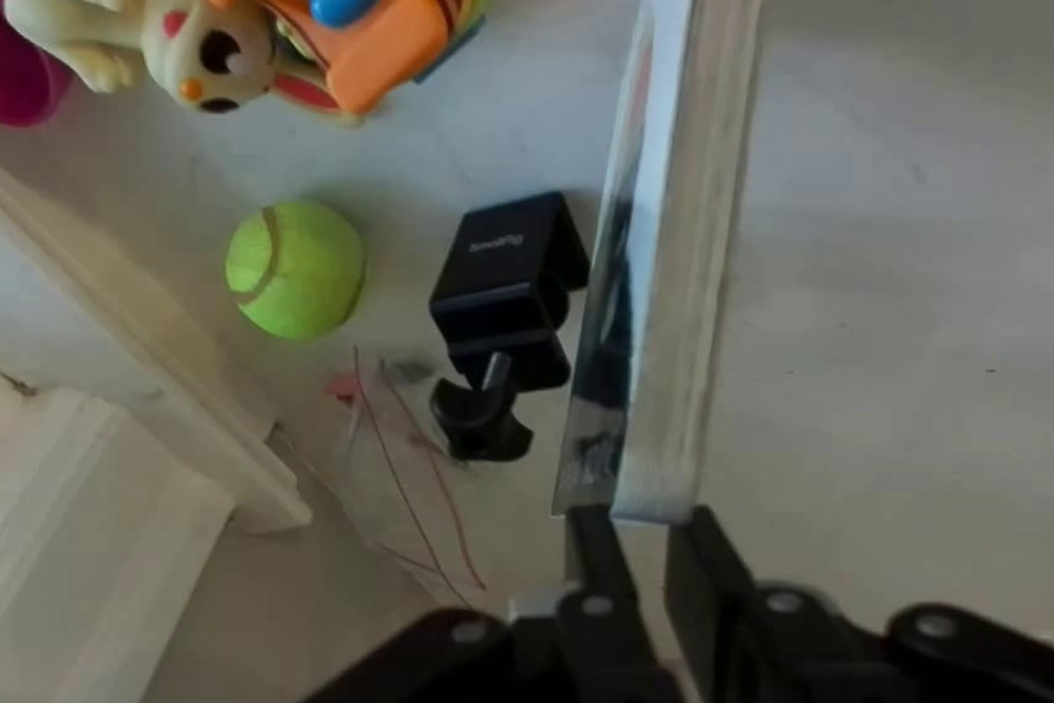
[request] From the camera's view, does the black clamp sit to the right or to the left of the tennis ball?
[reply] right
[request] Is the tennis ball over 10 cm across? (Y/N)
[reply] N
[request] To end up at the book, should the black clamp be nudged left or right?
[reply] right
